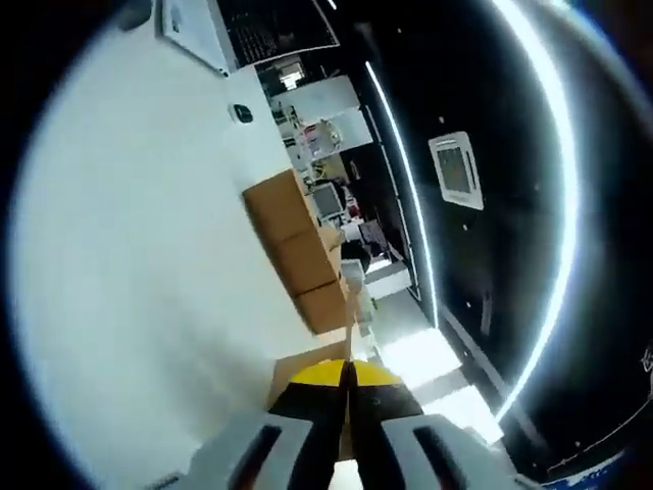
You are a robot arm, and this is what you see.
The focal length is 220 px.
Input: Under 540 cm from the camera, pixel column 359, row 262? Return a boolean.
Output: true
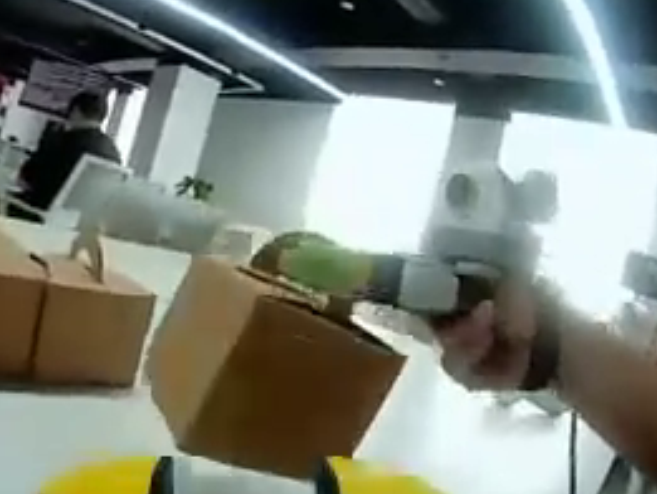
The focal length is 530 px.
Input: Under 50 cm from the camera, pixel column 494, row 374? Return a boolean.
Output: true
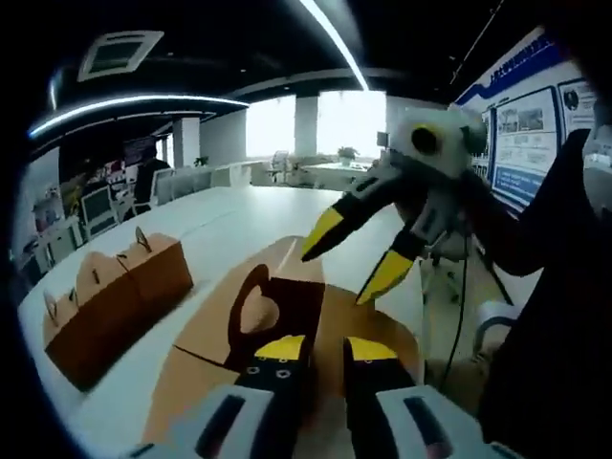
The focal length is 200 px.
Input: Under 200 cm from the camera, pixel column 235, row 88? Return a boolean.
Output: false
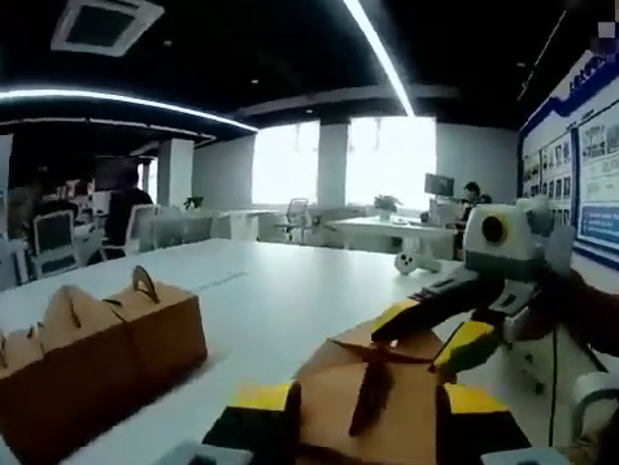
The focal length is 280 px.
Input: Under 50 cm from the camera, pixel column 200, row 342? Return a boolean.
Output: true
